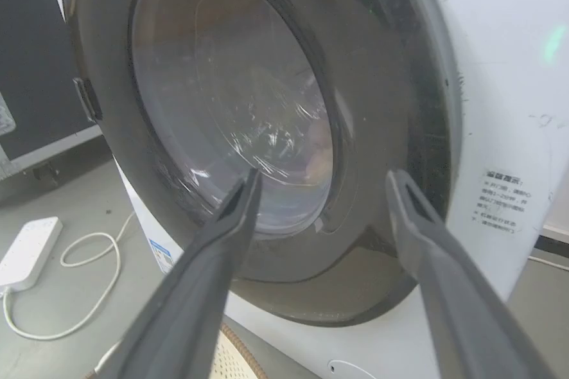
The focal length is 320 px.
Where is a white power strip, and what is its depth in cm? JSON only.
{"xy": [15, 276], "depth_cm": 71.7}
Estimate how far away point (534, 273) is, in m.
0.715
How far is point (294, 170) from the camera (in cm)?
35.9
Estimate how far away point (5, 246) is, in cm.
84.0
